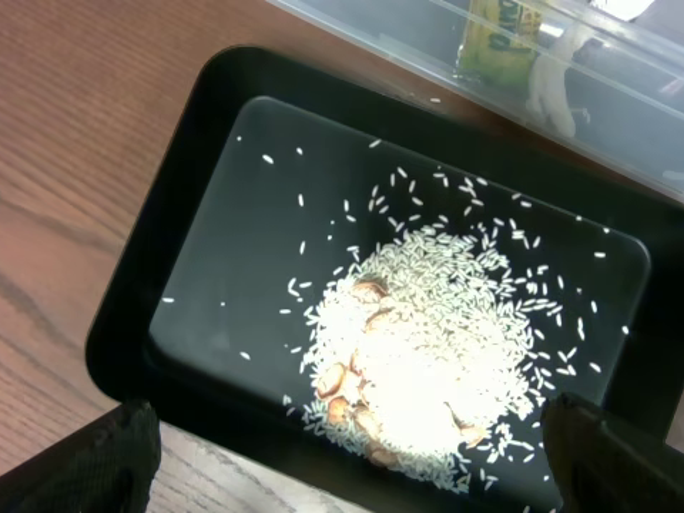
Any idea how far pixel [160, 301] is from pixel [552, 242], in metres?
0.223m

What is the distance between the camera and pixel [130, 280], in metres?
0.239m

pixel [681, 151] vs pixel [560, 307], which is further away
pixel [560, 307]

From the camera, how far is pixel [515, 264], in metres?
0.256m

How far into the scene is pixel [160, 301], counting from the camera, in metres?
0.263m

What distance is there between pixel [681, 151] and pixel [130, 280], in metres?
0.279m

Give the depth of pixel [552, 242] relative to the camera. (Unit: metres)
0.256m

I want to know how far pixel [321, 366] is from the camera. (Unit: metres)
0.255m

